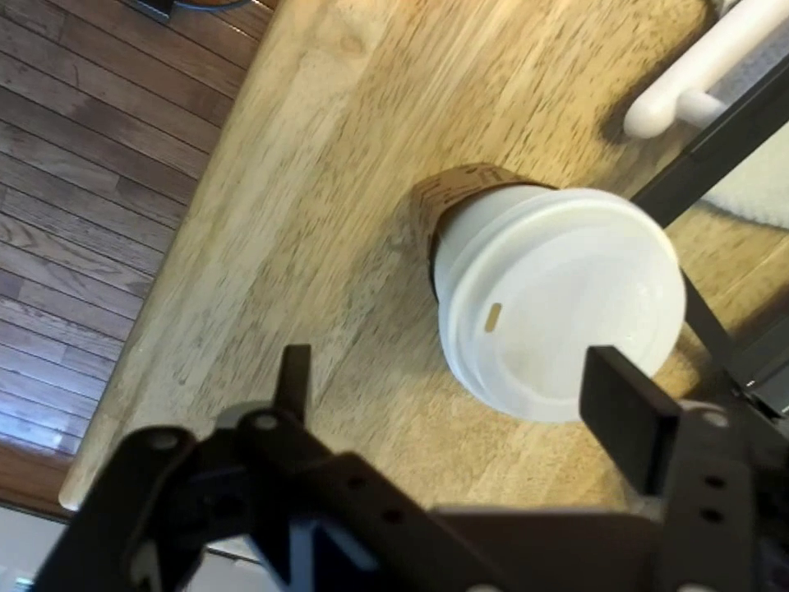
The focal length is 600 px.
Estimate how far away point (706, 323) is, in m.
0.306
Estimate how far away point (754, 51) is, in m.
0.256
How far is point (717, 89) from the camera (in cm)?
26.7
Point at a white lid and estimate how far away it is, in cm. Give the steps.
Location: (574, 312)
Edges: (457, 377), (668, 242)
Size in pixels = sqrt((668 - 457)^2 + (377 - 242)^2) = 250 px
Real size: about 8.3 cm
Distance from the camera = focal length * real size / size in pixels = 600 * 8.3 / 250 = 19.9 cm
